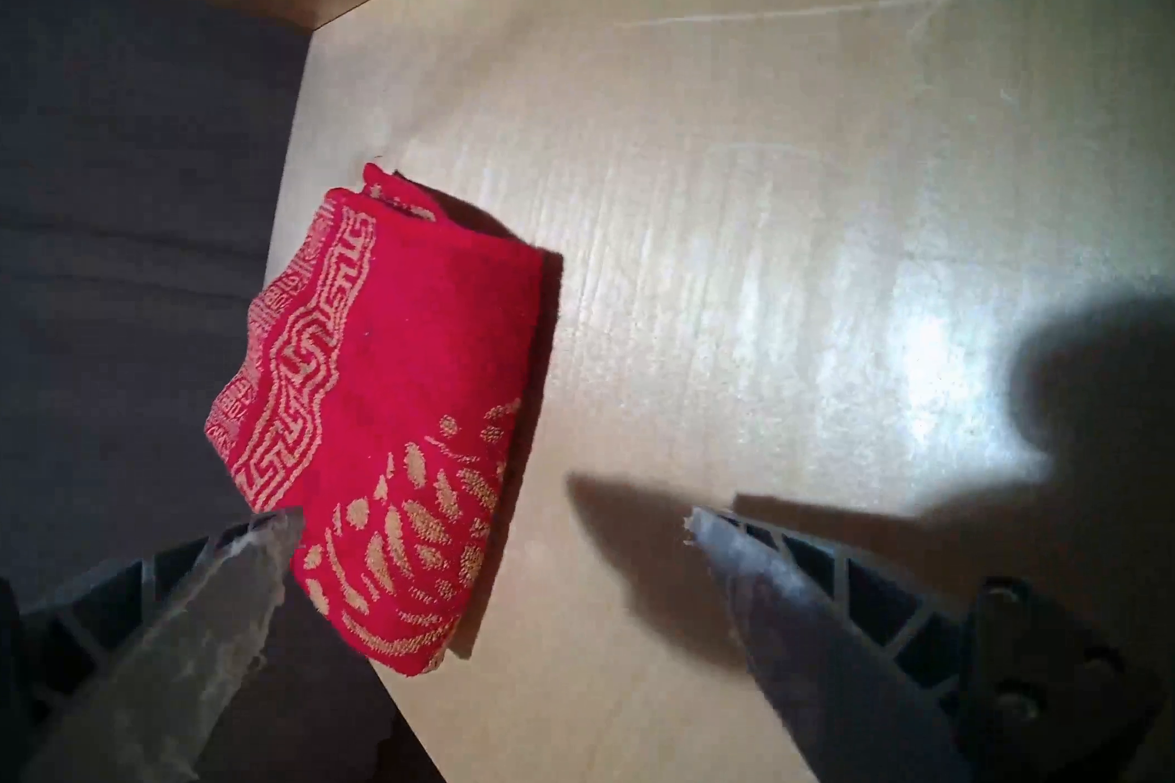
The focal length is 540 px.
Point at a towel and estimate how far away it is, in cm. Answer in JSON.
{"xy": [390, 407], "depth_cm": 20.0}
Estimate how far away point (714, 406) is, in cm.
14.3
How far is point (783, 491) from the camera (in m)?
0.13
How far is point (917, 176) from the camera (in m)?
0.11
